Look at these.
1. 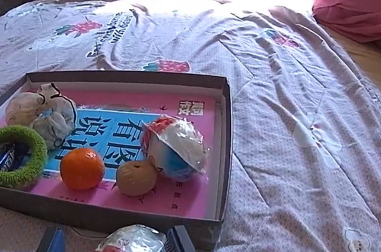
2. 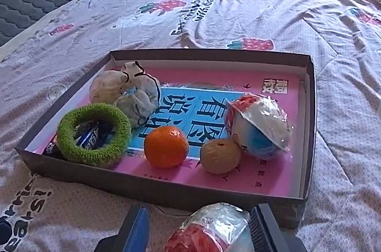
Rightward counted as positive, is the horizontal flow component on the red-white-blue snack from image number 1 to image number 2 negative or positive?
Positive.

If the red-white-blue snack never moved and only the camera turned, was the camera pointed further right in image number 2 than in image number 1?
No.

